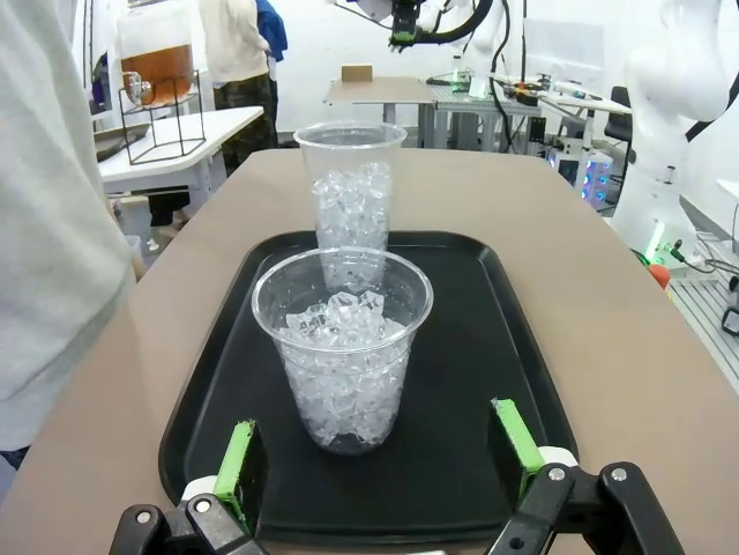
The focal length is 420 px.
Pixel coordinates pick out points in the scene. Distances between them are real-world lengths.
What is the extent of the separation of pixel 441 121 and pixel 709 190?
229.5cm

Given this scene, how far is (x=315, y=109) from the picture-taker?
150.23 inches

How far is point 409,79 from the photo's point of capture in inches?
105.72

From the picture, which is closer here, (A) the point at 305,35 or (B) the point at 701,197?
(B) the point at 701,197

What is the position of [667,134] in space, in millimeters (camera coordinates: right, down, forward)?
(507, -257, 557)

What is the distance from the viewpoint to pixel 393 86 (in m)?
2.449

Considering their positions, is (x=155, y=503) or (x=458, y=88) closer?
(x=155, y=503)

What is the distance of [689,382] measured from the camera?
0.931 ft

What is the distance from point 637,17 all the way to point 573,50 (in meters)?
2.096

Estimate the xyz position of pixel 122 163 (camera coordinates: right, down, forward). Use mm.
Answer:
(-548, -267, 786)

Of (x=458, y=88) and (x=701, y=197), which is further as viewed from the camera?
(x=701, y=197)

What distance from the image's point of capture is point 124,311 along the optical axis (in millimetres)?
376

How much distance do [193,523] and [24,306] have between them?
0.326 metres

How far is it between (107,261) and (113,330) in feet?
0.300

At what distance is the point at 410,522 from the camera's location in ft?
0.701

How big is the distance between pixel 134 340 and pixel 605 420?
1.307ft

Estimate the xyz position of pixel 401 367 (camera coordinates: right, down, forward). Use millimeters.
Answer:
(15, 42, 213)

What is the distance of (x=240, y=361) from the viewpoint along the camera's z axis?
12.60 inches

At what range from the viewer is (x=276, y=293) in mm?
228

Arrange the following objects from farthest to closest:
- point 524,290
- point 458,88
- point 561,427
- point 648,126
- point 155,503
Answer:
1. point 458,88
2. point 648,126
3. point 524,290
4. point 561,427
5. point 155,503

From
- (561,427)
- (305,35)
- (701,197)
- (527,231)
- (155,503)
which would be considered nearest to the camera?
(155,503)

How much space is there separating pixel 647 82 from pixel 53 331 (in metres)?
0.891

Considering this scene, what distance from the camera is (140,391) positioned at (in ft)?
0.954
